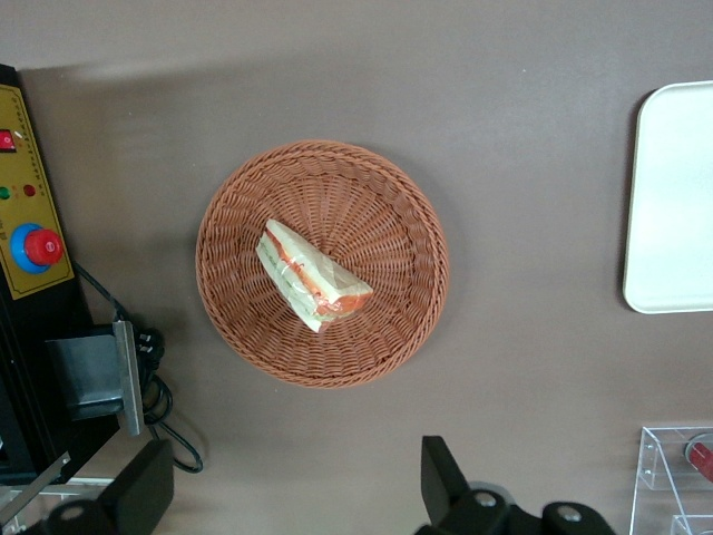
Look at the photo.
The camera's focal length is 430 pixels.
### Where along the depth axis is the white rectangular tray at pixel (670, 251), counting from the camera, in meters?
0.52

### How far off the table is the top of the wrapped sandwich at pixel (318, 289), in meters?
0.13

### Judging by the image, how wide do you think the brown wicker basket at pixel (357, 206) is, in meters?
0.29

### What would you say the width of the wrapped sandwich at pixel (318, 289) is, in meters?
0.07

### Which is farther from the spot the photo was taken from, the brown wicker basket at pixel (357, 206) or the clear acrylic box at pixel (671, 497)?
clear acrylic box

